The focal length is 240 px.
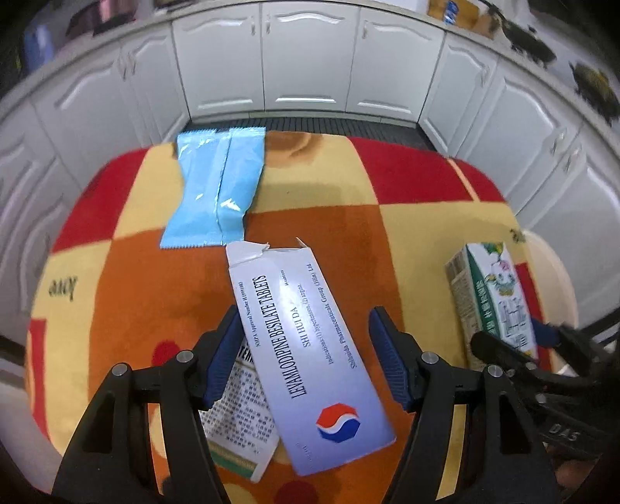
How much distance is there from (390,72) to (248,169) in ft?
4.130

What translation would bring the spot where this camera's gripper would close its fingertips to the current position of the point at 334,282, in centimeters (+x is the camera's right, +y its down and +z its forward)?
(1.9, -1.5, 3.5)

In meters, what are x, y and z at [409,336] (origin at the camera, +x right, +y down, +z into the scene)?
(0.043, 0.035, 0.089)

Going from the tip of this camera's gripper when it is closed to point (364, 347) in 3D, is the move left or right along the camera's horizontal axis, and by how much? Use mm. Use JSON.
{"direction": "right", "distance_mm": 38}

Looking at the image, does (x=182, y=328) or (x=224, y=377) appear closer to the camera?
(x=224, y=377)

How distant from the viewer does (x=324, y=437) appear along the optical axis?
7.9cm

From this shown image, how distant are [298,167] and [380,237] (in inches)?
4.14

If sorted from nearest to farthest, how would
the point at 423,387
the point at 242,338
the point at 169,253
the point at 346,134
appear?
the point at 423,387, the point at 242,338, the point at 169,253, the point at 346,134

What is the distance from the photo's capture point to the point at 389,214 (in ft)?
0.654

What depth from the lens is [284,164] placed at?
22.5cm

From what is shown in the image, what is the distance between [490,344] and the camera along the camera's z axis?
10.7cm

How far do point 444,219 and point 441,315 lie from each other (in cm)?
9.6

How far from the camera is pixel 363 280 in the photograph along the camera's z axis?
0.547 ft

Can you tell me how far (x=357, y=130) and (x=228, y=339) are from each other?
1.332 meters

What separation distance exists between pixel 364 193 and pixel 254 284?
0.142 meters

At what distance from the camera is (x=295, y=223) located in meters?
0.189

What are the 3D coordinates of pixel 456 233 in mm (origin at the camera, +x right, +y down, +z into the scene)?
(141, -19, 193)

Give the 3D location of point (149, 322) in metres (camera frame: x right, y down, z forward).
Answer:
(-0.115, 0.050, 0.142)

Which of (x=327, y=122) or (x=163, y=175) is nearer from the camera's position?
(x=163, y=175)

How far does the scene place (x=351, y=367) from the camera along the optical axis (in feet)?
0.313

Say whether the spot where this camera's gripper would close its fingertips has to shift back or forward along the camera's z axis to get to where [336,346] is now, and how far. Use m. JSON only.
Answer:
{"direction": "back", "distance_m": 0.030}

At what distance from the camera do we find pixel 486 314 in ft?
0.404

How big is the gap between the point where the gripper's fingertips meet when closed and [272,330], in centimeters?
3.2

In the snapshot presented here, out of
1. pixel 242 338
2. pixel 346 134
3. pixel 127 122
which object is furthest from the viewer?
pixel 346 134

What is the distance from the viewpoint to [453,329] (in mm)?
149

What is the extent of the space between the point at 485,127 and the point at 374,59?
651mm
